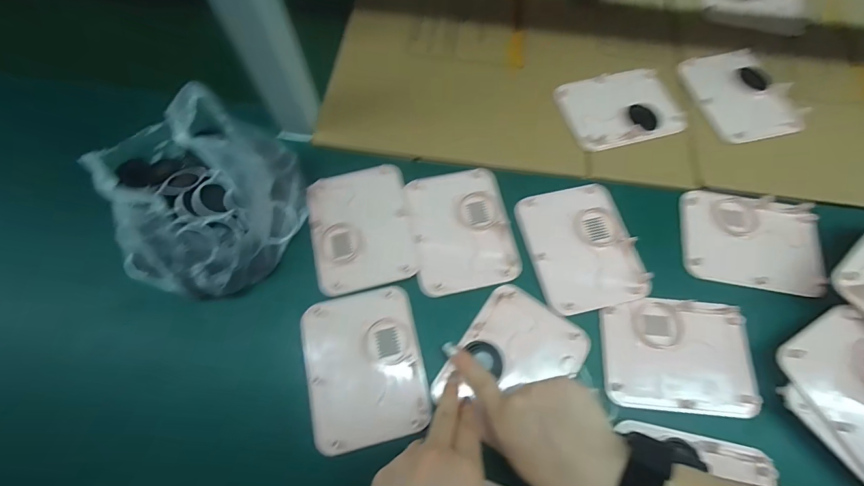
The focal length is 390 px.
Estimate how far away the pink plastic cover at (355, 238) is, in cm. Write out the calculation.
Endpoints: (350, 172), (370, 288)
Physical span ≈ 11.7 cm
Span in the image = √((370 − 350)² + (288 − 172)²) = 118 px
Distance = focal length × physical span / span in the image = 390 × 11.7 / 118 = 38.7 cm
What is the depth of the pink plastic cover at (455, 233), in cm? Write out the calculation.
Endpoints: (450, 174), (473, 289)
Physical span ≈ 11.9 cm
Span in the image = √((473 − 450)² + (289 − 174)²) = 117 px
Distance = focal length × physical span / span in the image = 390 × 11.9 / 117 = 39.7 cm
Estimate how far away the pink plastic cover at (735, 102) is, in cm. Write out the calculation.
Endpoints: (679, 64), (803, 128)
Physical span ≈ 16.5 cm
Span in the image = √((803 − 679)² + (128 − 64)²) = 140 px
Distance = focal length × physical span / span in the image = 390 × 16.5 / 140 = 46.0 cm
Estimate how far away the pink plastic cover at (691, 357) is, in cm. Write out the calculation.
Endpoints: (603, 357), (751, 357)
Physical span ≈ 13.2 cm
Span in the image = 751 − 603 = 148 px
Distance = focal length × physical span / span in the image = 390 × 13.2 / 148 = 34.8 cm
